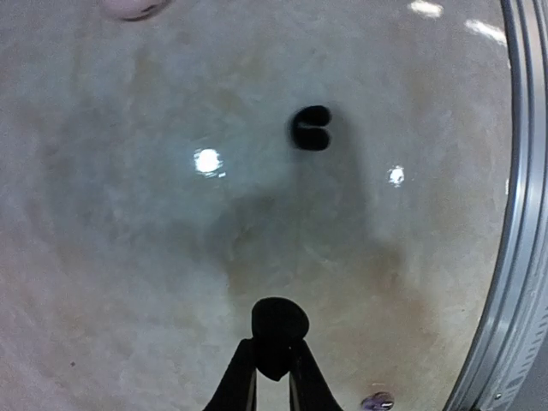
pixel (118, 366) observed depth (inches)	8
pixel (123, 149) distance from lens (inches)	7
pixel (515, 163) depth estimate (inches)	7
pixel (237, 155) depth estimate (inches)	7
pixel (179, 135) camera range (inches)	7
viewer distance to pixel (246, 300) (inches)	7
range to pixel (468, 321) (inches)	8
